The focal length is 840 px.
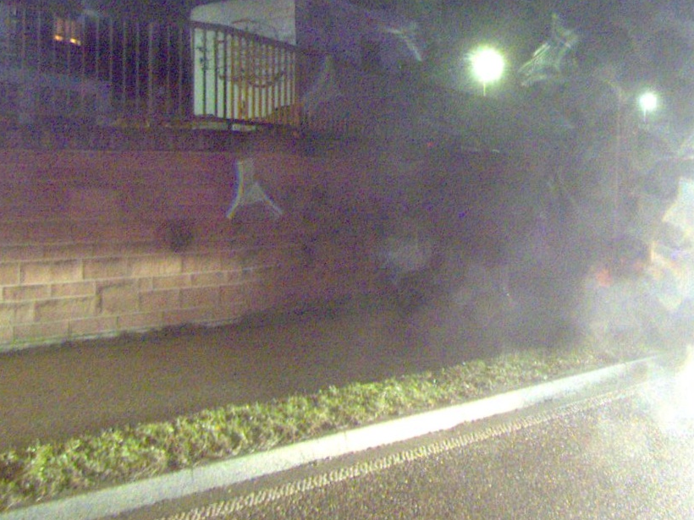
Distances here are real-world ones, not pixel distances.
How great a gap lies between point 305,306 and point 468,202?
5.41 m

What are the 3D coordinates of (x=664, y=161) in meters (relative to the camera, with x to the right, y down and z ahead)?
(11.64, -3.50, 31.29)

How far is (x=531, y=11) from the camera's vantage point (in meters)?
65.1

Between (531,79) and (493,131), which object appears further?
(531,79)

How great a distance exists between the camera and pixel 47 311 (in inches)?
267

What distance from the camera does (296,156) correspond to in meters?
8.97

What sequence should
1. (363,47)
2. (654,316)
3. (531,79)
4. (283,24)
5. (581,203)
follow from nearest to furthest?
(654,316)
(283,24)
(363,47)
(581,203)
(531,79)

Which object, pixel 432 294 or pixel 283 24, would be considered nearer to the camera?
pixel 432 294

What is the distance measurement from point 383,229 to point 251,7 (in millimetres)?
5032

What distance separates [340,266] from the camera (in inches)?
388

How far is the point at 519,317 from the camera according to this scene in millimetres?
8653

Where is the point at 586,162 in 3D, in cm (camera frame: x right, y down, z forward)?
(593, -234, 2111)

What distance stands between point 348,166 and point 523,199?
6981 millimetres

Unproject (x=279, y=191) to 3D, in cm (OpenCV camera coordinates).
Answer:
(-70, -68, 869)

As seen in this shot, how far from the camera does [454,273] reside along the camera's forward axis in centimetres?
1299

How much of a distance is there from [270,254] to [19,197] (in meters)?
2.70

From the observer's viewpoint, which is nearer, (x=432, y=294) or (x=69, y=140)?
(x=69, y=140)

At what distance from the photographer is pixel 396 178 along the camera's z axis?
11330mm

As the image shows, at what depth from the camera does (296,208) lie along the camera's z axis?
354 inches

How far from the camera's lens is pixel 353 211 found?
10.1m

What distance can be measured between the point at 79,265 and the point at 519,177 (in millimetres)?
10847

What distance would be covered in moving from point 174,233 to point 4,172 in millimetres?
1599

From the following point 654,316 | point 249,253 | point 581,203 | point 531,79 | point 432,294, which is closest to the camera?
point 249,253
